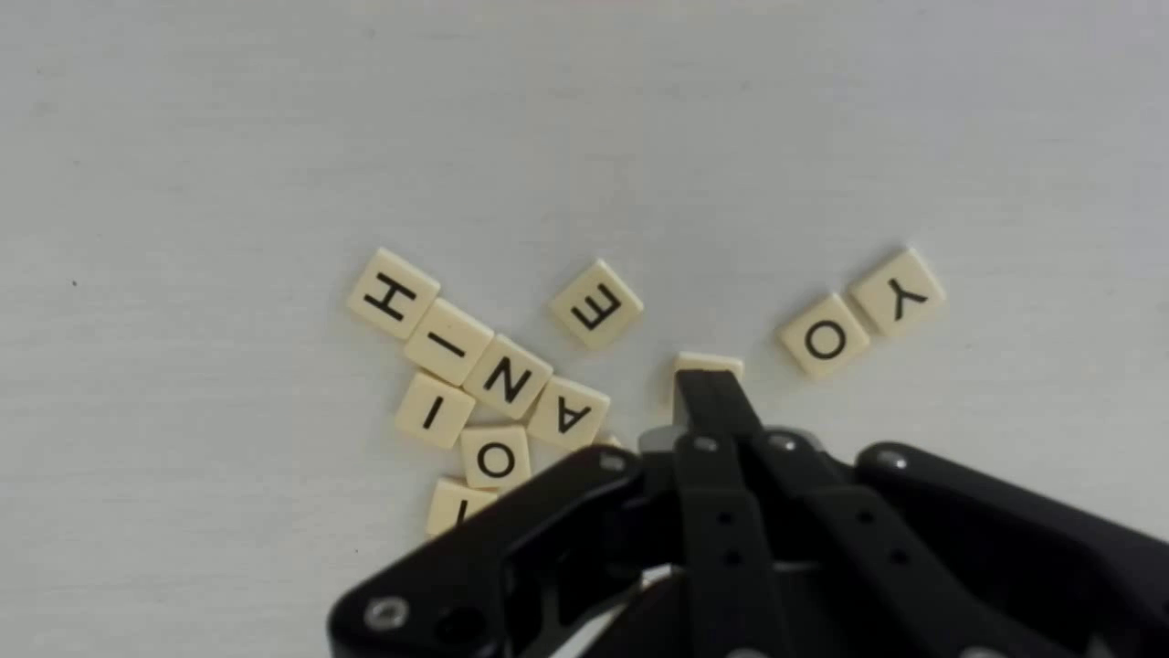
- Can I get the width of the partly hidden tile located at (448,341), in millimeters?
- 18 mm.
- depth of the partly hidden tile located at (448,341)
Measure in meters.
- 0.18 m.
